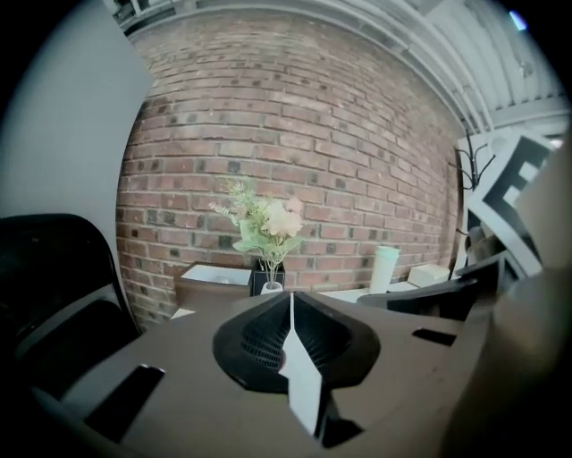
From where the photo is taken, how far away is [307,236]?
0.450 m

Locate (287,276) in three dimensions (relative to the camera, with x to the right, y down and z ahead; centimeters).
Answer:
(-0.3, 17.2, 45.1)

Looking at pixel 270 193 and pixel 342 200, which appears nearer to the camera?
pixel 270 193

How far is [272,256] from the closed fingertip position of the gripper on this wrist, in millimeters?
153

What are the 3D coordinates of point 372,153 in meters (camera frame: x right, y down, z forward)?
(0.349, -0.307, 0.466)

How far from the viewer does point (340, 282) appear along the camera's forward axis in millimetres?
498

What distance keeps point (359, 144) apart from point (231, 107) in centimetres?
49.4

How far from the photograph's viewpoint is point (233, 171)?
384 millimetres

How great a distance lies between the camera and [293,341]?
25.1 centimetres

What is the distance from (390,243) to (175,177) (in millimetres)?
884

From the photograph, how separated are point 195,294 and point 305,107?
2.251 ft

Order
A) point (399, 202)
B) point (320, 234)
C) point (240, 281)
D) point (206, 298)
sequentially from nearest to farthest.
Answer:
point (206, 298) < point (240, 281) < point (320, 234) < point (399, 202)

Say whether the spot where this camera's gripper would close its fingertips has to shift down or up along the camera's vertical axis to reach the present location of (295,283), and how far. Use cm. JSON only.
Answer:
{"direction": "down", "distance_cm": 14.5}

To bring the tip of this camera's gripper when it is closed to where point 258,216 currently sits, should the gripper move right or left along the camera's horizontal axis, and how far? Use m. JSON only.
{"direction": "left", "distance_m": 0.062}

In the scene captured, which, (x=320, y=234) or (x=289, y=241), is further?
(x=320, y=234)

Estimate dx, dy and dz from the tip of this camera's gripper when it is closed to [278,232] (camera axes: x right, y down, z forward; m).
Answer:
(-0.025, -0.045, 0.123)

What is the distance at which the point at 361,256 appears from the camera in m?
0.504

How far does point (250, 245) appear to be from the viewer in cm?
25.1

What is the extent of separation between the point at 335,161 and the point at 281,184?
0.215m

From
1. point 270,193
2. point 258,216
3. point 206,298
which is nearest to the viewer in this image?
point 258,216

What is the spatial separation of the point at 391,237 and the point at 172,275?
0.896 meters

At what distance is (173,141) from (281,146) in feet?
1.222

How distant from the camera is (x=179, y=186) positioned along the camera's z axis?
35.5 centimetres

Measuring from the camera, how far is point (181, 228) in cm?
37.0

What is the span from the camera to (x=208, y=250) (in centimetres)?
39.4

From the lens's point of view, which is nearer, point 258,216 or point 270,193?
point 258,216

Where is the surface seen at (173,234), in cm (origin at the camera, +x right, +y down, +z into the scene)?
(-37.5, 2.4, 36.6)
